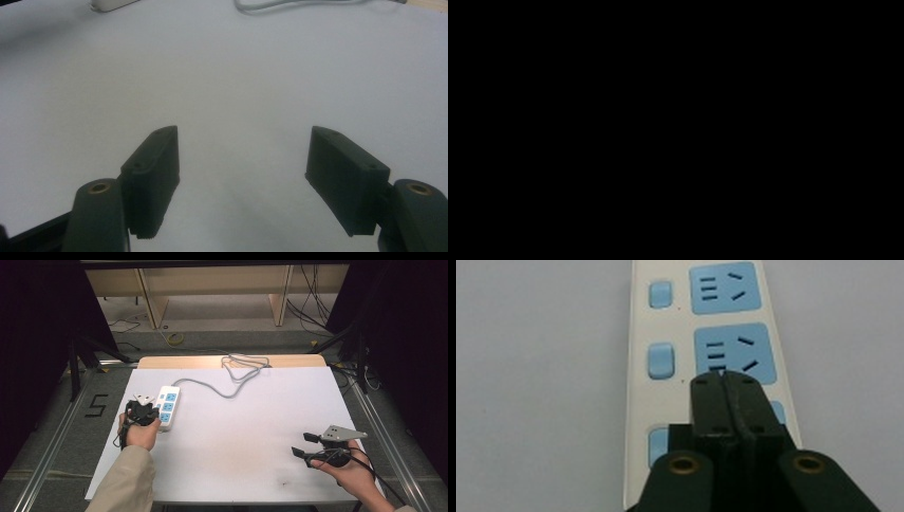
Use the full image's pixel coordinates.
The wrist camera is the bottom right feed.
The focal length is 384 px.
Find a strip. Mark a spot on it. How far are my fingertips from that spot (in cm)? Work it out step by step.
Where the fingertips would meet: at (723, 401), depth ~ 11.4 cm
Strip: at (670, 271), depth ~ 20.4 cm
Ahead = object depth - fingertip depth = 20.4 - 11.4 = 9.0 cm
Right of the fingertips ~ -2.1 cm
Down from the fingertips ~ -6.4 cm
Straight-line distance = sqrt(ahead**2 + right**2 + down**2) = sqrt(9.0**2 + (-2.1)**2 + (-6.4)**2) = 11.2 cm
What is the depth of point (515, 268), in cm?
26.0
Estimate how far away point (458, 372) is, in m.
0.217
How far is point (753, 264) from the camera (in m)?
0.200
